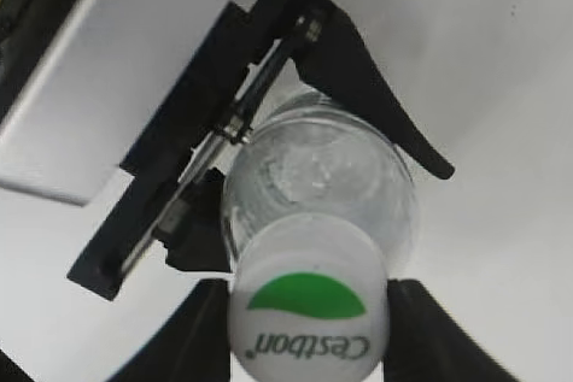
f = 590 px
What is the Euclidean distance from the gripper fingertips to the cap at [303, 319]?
0.013 metres.
